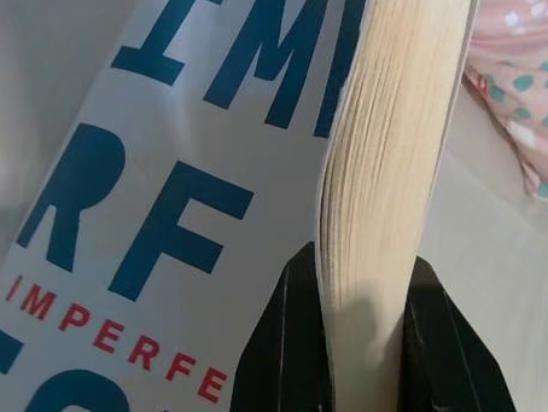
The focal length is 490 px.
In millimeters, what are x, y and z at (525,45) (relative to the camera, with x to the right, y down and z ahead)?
(153, -97, 288)

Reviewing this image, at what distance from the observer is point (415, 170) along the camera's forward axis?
0.248ft

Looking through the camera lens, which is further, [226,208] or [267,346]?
[226,208]

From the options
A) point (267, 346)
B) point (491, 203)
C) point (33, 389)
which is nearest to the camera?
point (267, 346)

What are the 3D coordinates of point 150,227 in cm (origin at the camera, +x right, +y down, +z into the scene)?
(-3.2, 0.6, 13.1)

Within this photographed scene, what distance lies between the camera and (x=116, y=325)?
125mm

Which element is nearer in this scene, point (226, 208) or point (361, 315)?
point (361, 315)

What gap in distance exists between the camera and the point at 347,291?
72 mm

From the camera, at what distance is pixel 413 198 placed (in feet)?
0.247

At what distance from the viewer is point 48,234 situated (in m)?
0.138

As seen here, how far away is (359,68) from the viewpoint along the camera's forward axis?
7.5 cm

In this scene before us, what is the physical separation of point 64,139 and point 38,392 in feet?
0.225

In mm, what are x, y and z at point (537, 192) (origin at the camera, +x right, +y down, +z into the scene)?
(245, -12, 443)

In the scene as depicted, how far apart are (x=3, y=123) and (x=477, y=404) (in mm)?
139

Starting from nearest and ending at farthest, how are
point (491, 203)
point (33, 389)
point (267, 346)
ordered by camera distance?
point (267, 346)
point (33, 389)
point (491, 203)

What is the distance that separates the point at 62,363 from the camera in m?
0.125

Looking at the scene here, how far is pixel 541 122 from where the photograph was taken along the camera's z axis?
0.357 metres

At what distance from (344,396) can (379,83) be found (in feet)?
0.155

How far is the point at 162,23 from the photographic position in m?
0.150

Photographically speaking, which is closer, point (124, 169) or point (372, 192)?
point (372, 192)

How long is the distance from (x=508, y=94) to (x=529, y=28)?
68 millimetres

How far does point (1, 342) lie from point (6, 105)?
6.5 centimetres

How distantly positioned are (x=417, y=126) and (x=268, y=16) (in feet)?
0.262
